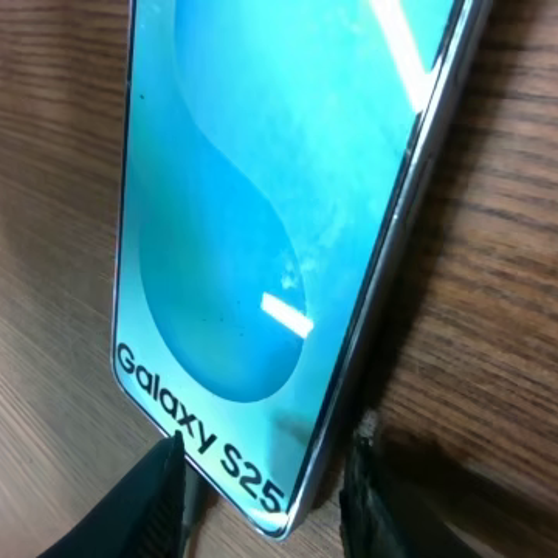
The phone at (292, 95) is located 2.6 inches from the end effector's fingertips.
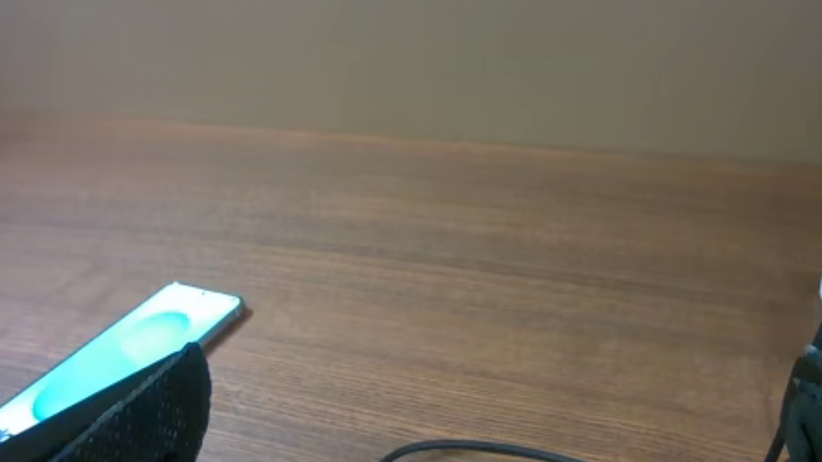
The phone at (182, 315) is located 14.0 inches from the end effector's fingertips.
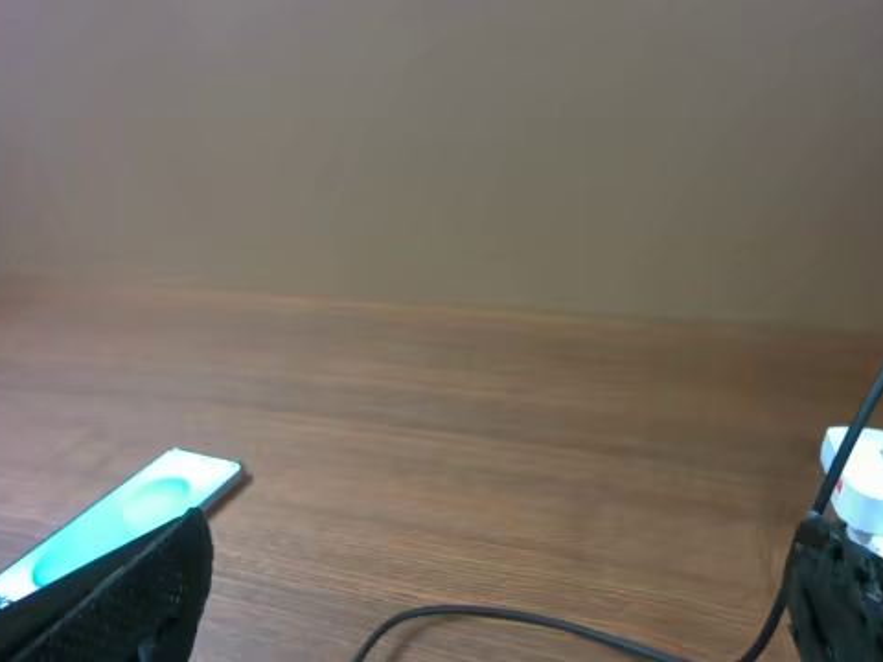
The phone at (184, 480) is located 14.0 inches from the end effector's fingertips.
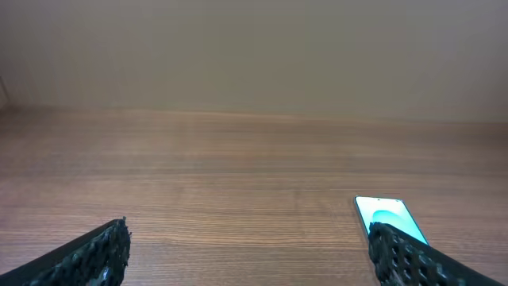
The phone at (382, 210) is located 12.4 inches from the end effector's fingertips.
